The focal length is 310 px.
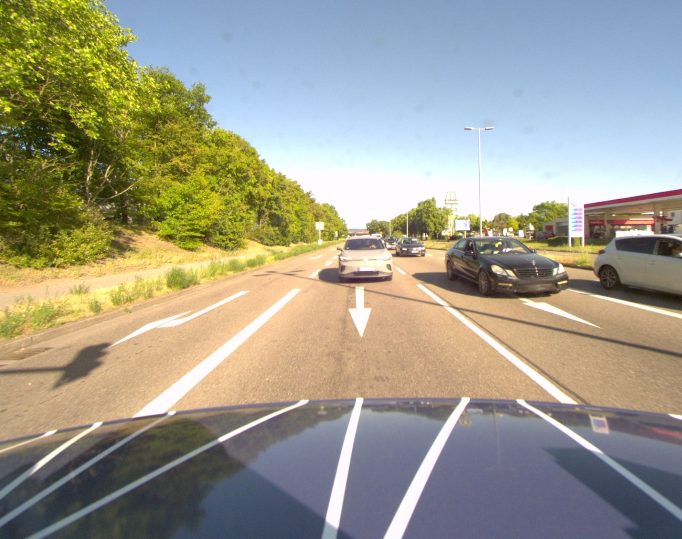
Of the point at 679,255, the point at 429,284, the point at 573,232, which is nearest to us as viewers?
the point at 679,255

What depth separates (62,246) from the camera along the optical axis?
12121 mm

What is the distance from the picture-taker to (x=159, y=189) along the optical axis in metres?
21.2

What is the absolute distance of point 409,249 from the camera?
23.4 metres

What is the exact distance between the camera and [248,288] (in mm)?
11548

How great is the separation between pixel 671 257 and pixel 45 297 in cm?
1549

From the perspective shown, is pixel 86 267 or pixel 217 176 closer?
pixel 86 267

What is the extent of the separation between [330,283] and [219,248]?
56.1ft

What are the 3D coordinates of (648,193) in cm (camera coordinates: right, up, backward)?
(3711, 907, -3480)

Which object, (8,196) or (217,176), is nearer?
(8,196)

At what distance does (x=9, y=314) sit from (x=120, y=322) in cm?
198

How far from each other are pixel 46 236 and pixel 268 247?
22.6 m

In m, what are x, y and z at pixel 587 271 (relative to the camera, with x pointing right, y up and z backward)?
(10.04, -0.07, -12.15)

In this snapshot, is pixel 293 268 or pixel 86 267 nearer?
pixel 86 267

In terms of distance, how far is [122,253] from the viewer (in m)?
16.1

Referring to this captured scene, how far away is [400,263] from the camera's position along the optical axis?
18390mm

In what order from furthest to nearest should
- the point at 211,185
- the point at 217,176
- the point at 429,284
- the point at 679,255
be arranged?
the point at 217,176
the point at 211,185
the point at 429,284
the point at 679,255

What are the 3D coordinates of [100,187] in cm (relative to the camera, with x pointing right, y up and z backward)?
(-1363, 478, -1844)

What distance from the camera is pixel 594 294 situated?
7924 millimetres

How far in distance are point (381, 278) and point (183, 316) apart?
6.24 m

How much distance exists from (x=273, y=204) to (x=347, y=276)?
2913cm

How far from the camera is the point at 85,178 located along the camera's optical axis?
53.0 ft

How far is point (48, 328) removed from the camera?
6155mm
